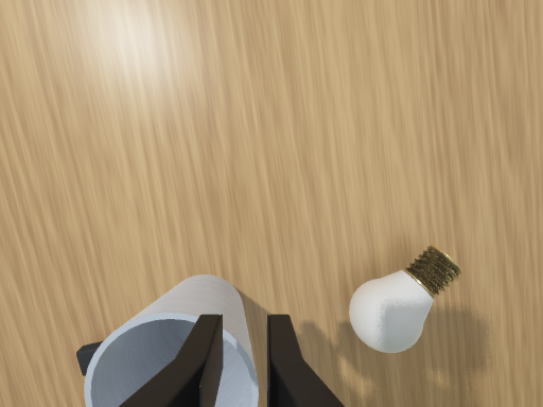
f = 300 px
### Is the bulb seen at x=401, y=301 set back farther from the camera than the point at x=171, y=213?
No.

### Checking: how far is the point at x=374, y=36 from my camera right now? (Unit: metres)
0.200 metres.

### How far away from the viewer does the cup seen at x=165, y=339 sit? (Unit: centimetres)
20.5 centimetres.

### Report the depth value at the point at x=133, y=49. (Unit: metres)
0.196 metres.

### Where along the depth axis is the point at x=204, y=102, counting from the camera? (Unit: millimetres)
202 millimetres.

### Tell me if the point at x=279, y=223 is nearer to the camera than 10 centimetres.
No.

